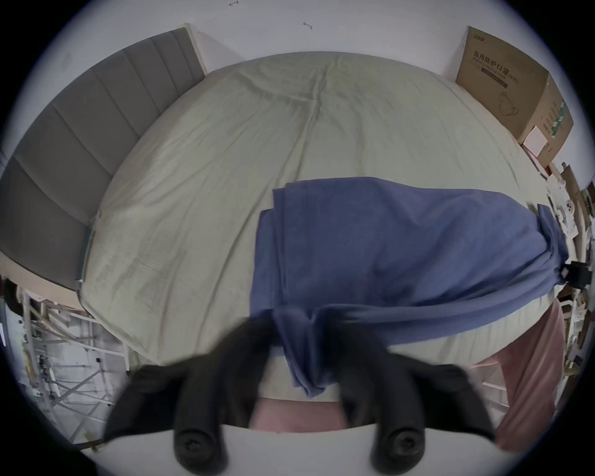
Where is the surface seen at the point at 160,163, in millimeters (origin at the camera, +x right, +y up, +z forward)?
(-254, 140, 241)

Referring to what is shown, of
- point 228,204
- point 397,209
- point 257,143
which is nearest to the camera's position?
point 397,209

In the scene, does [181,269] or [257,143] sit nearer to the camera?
[181,269]

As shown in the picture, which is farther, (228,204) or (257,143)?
(257,143)

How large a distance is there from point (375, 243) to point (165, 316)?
212 millimetres

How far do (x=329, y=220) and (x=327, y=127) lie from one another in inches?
6.38

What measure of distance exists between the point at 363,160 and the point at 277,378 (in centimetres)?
23.9

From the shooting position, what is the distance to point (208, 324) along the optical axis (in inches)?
5.07

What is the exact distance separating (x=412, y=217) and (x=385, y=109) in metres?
0.245

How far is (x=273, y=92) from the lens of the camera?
0.965 feet

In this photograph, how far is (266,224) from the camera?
6.25 inches

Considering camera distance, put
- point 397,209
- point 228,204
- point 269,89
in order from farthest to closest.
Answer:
point 269,89 → point 228,204 → point 397,209

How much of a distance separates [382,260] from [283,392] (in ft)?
0.445

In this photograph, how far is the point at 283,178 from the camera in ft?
0.604

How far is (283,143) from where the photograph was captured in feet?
0.691

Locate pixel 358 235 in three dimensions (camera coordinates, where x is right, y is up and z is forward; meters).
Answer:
(0.051, 0.003, 0.142)

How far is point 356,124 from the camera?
0.723 ft

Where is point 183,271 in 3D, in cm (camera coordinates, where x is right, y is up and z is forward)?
(-11.4, -3.2, 15.2)

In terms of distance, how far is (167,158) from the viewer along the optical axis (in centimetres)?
24.3

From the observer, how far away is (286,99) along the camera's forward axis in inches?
10.68

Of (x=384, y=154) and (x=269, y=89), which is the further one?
(x=269, y=89)

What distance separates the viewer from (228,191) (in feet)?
0.609
